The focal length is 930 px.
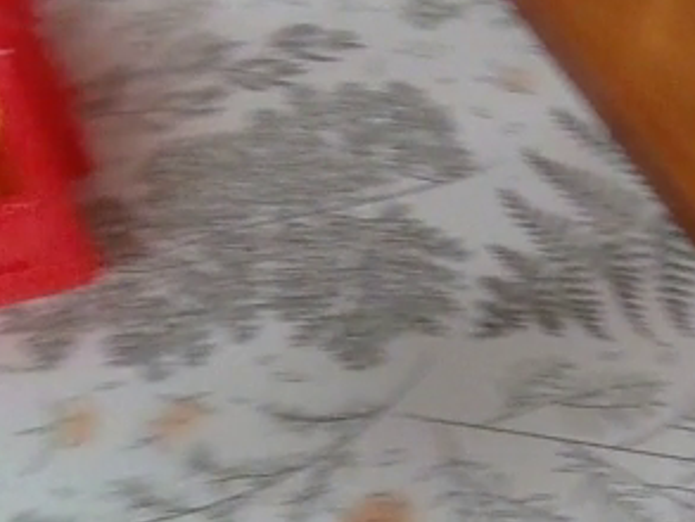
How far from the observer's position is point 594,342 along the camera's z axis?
0.27m

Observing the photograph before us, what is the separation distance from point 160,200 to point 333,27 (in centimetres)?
9.0

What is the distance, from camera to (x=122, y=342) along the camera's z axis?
0.29 m

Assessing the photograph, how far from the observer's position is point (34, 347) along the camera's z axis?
292mm

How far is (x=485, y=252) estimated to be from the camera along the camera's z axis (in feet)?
0.95

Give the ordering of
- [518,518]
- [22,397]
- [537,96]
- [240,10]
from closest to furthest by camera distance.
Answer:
[518,518] → [22,397] → [537,96] → [240,10]

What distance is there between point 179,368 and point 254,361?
2.2 centimetres

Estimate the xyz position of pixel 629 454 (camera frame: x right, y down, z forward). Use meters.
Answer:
(0.080, 0.055, 0.254)

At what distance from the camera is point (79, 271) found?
268 mm

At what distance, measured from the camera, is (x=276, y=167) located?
12.39 inches

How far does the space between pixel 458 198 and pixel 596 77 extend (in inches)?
2.38

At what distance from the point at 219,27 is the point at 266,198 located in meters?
0.08

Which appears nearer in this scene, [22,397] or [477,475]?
[477,475]

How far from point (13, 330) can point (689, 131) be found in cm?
21.7

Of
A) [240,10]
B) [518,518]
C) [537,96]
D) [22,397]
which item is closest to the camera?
[518,518]

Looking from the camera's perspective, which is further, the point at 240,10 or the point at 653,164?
the point at 240,10

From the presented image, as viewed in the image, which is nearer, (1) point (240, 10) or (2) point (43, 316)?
(2) point (43, 316)

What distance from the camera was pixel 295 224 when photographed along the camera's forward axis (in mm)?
304

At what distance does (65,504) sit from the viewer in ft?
0.88

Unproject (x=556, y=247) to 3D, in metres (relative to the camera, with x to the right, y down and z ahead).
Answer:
(0.066, -0.004, 0.289)

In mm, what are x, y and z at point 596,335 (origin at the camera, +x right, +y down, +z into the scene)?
(75, 23, 273)

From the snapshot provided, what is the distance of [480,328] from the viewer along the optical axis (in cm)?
27.8
